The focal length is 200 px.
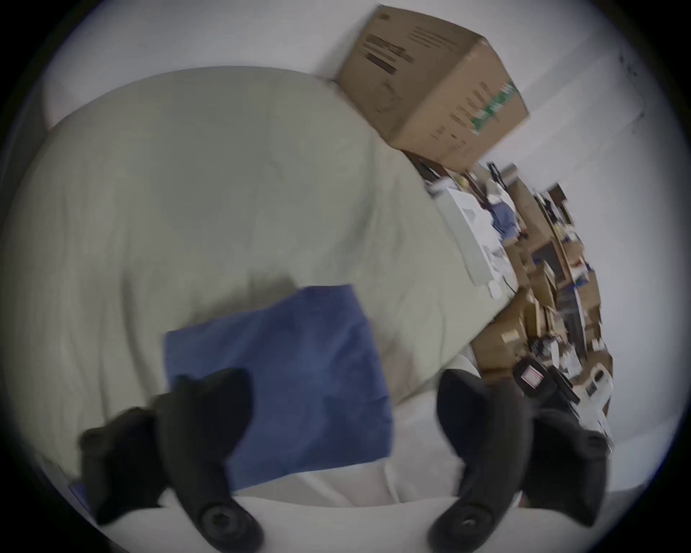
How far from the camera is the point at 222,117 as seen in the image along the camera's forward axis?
1.048 feet

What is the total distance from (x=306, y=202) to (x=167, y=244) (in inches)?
9.01

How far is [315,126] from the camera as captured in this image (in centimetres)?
43.8

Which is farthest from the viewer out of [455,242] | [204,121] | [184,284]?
[455,242]

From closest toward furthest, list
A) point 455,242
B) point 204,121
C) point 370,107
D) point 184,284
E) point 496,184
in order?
point 184,284
point 204,121
point 455,242
point 370,107
point 496,184

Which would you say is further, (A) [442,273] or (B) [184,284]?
(A) [442,273]

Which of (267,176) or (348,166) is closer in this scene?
(267,176)

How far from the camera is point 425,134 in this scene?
0.553 m

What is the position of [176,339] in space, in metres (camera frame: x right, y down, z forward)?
(-0.191, 0.070, 0.172)

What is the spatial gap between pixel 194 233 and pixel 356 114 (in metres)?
0.682

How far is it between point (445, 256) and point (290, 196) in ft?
1.227

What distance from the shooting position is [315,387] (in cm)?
21.4

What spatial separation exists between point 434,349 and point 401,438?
16.9 cm

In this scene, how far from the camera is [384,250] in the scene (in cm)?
36.8

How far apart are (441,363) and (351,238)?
0.286m

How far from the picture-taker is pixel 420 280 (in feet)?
1.264

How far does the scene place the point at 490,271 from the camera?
0.445 m

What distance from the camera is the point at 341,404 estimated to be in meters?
0.217

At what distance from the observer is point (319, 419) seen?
20.3 centimetres

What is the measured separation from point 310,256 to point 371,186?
0.791 ft

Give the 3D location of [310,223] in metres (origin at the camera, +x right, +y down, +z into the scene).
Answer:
(-0.057, -0.085, 0.316)

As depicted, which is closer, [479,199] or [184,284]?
[184,284]

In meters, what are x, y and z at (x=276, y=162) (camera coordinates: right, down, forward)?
(-0.132, -0.218, 0.334)
